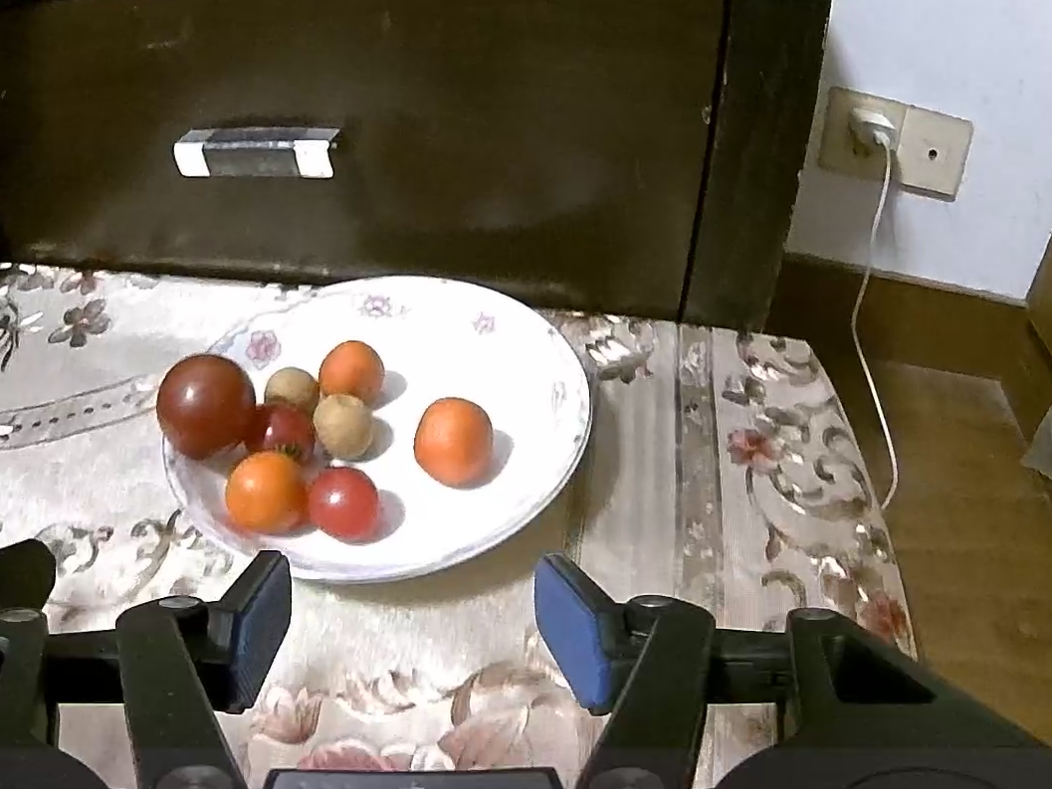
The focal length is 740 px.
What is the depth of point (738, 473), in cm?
29.8
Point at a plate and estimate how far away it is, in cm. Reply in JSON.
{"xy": [442, 338], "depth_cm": 35.7}
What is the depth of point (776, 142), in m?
0.29
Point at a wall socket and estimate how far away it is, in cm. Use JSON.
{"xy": [935, 140], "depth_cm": 58.6}
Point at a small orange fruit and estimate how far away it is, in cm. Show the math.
Pixel: (453, 442)
Edge pixels: (443, 483), (464, 399)
Span in the image = √((464 - 443)² + (483 - 399)²) = 87 px
Actual span ≈ 3.4 cm
Distance = focal length × actual span / span in the image = 740 × 3.4 / 87 = 28.9 cm
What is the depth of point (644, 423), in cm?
32.6
